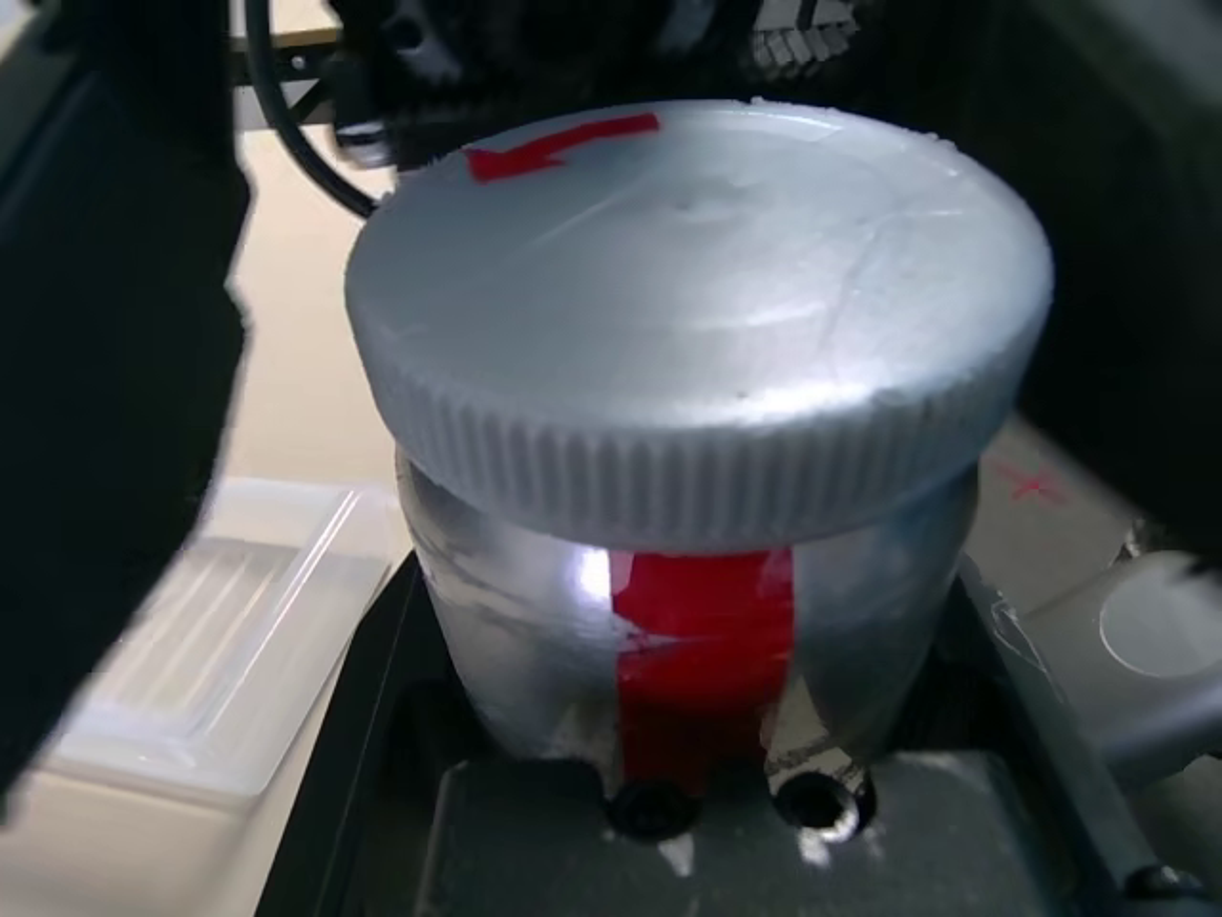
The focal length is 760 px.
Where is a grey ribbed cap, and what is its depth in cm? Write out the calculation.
Pixel: (676, 325)
Edges: (354, 325), (1039, 325)
Size in the image = 1039 - 354 = 685 px
Actual size ≈ 5.1 cm
Depth = focal length * actual size / size in the image = 760 * 5.1 / 685 = 5.7 cm
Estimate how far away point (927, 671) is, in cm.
8.1
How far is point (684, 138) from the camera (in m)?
0.074
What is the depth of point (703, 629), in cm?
6.1
